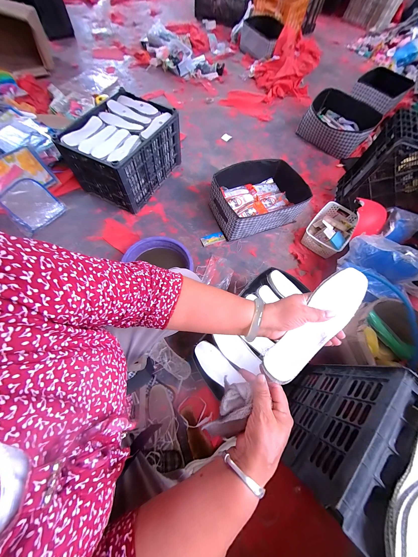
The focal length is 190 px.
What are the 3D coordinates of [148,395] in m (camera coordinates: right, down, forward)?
(-0.221, 0.431, 0.710)

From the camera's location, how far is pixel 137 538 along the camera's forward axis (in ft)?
0.743

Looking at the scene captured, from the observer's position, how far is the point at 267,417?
26.3 centimetres

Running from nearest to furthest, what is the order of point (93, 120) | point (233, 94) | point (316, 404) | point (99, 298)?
point (99, 298), point (316, 404), point (93, 120), point (233, 94)

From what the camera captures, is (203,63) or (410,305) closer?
(410,305)

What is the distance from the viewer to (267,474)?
23.8cm

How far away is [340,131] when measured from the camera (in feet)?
4.158

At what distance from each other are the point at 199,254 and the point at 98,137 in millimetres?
700

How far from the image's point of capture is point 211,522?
219 millimetres

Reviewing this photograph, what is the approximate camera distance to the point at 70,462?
7.40 inches

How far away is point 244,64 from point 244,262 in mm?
2128

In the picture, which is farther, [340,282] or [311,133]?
[311,133]

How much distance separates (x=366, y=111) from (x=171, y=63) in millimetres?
1543

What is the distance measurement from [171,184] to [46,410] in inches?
47.12

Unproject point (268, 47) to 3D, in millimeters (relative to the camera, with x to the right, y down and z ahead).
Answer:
(524, -2046, 1713)

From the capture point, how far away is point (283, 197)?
3.529ft

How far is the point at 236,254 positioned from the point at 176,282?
0.702 meters

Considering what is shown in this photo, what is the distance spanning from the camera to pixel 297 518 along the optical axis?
0.617m

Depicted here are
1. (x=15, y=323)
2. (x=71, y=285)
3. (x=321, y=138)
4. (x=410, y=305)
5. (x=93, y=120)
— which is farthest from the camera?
(x=321, y=138)

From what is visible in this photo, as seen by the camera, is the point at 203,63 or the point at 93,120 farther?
the point at 203,63

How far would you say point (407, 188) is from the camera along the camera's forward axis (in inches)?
36.08

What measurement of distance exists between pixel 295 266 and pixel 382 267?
330 mm

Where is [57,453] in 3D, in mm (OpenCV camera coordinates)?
(-138, 158, 175)
